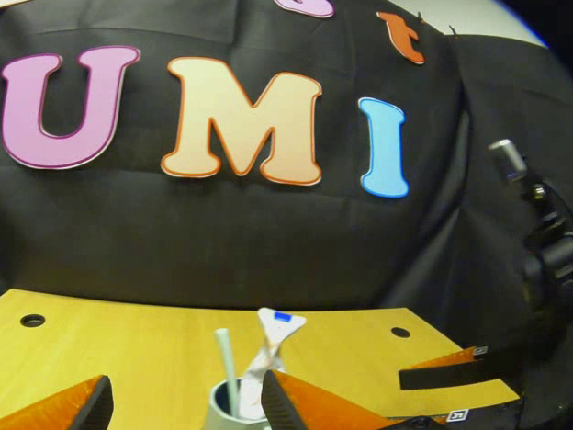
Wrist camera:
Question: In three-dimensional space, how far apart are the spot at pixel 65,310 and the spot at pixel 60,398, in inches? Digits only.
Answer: 20.6

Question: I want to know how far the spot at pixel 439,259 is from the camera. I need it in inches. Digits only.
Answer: 35.2

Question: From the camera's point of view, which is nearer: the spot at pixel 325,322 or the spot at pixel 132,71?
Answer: spot at pixel 132,71

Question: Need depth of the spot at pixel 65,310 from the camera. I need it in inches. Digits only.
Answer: 17.2

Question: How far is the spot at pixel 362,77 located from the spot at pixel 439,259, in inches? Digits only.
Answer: 26.0

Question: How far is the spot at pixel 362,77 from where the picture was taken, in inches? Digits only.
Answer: 26.3

